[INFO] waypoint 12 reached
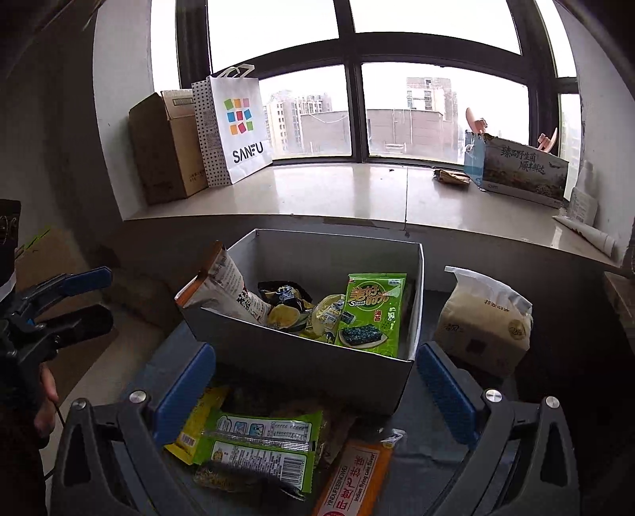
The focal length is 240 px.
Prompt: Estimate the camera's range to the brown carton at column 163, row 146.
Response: 23.8 inches.

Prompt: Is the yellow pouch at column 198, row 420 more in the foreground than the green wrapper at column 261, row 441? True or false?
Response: False.

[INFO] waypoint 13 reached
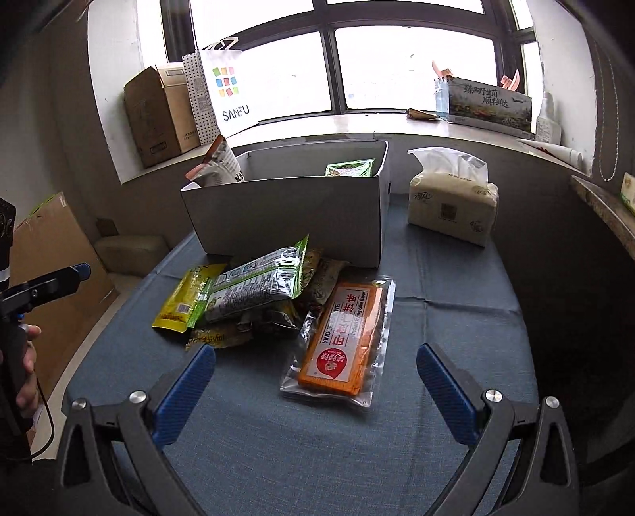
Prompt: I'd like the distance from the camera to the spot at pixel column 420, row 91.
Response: Looks like 27.4 inches.

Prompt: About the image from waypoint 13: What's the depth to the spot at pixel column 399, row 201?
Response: 17.2 inches.

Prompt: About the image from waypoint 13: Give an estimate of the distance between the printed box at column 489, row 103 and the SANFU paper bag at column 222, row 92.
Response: Roughly 36.2 inches in a straight line.

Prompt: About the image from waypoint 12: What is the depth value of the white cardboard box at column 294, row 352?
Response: About 9.1 inches.

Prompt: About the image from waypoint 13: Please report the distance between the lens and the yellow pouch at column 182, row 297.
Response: The depth is 11.1 inches.

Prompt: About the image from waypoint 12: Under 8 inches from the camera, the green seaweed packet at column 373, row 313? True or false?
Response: False.

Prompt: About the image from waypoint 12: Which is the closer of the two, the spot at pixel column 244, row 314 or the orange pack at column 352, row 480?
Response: Pretty sure it's the orange pack at column 352, row 480.

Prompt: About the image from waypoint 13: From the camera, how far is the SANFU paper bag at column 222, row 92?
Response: 27.2 inches or so.

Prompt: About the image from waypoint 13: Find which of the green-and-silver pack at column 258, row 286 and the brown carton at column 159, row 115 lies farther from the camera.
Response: The brown carton is deeper.

